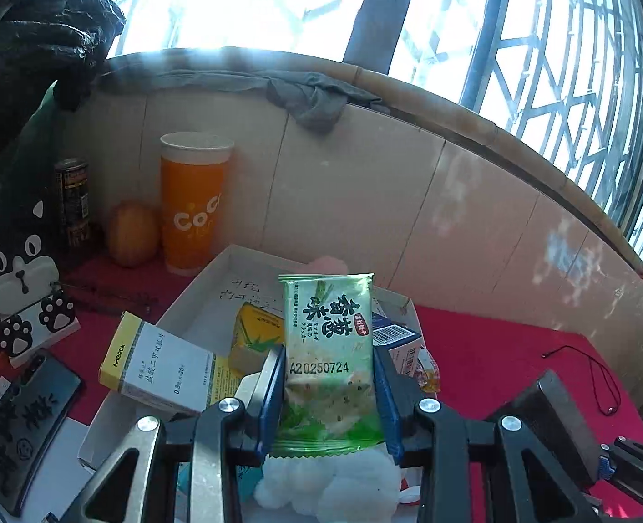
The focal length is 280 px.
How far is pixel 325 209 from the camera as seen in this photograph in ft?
1.18

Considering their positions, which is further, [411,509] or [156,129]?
[156,129]

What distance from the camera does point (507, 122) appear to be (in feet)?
1.65

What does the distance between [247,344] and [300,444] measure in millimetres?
122

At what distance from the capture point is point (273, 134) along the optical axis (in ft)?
1.02

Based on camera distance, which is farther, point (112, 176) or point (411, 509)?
point (112, 176)

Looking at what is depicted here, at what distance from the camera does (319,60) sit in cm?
28.7

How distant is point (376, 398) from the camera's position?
0.10 metres

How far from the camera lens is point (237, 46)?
0.27 metres

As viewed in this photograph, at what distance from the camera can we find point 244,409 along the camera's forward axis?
0.08 meters

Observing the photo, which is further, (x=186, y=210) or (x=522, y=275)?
(x=522, y=275)

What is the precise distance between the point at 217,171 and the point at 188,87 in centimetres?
13.2

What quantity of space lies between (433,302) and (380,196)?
0.20 m

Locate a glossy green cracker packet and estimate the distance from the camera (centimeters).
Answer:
[328,353], 11.3 centimeters

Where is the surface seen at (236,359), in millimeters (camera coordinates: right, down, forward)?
(-68, 76, 205)

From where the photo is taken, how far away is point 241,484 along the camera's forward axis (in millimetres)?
132

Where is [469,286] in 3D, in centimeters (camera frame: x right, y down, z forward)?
(24.8, 3.9, 42.2)

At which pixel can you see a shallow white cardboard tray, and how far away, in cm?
[205,289], 29.9 cm

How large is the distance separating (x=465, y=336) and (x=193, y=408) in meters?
0.39
